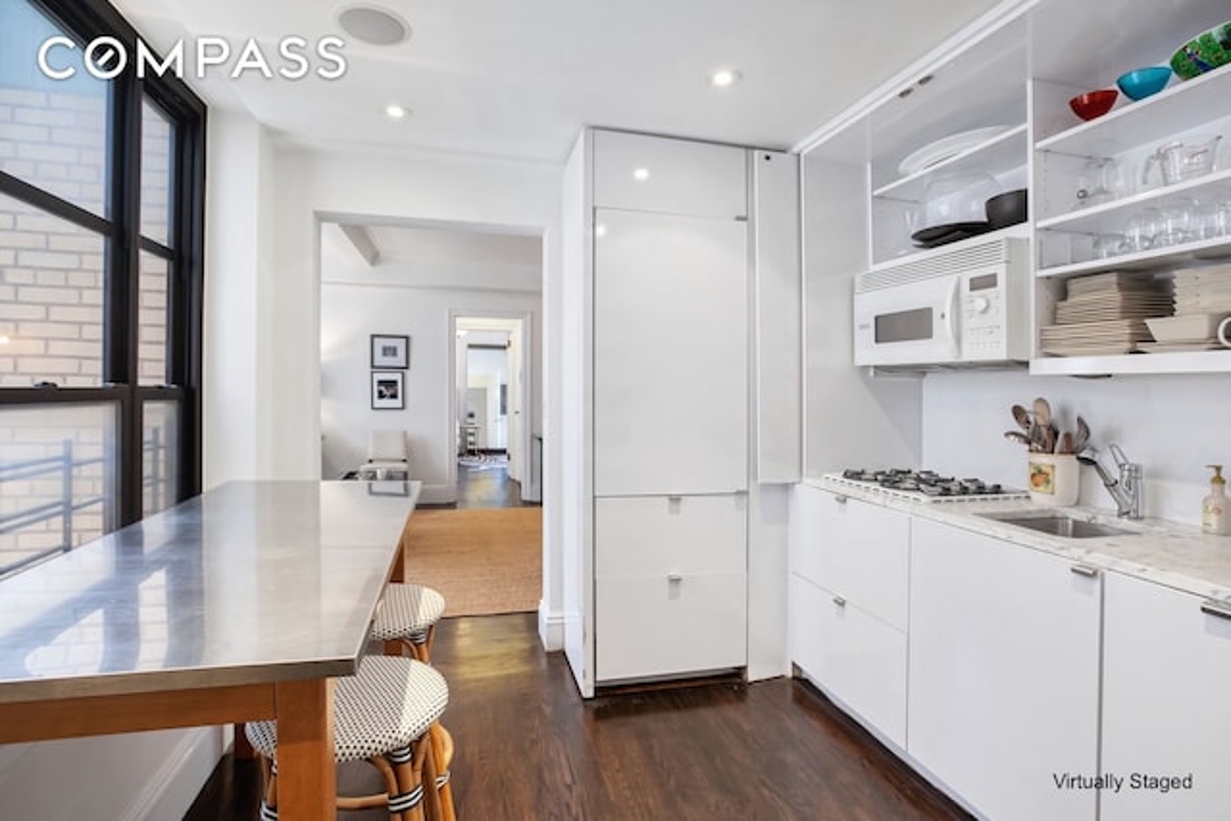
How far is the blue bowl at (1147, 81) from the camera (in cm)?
165.9
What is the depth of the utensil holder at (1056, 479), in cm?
203.3
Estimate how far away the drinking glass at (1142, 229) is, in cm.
172.2
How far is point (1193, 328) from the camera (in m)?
1.520
